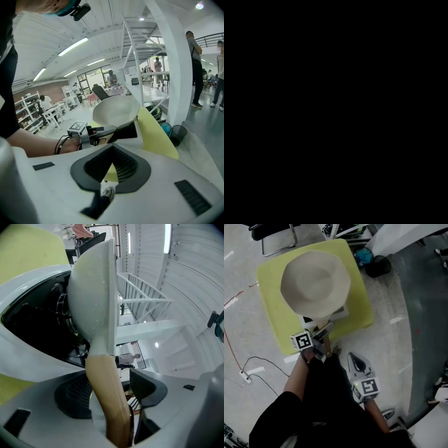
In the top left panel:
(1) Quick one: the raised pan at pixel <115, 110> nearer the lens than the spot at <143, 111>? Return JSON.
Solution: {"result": true}
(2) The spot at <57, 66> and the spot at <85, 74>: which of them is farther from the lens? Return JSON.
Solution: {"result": "spot at <85, 74>"}
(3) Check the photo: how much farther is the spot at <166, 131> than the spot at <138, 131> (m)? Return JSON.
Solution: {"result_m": 0.452}
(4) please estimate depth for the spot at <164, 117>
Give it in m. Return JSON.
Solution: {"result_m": 1.125}
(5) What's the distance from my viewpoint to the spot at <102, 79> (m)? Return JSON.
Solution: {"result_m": 4.829}
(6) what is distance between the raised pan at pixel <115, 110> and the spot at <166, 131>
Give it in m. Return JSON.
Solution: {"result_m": 0.890}
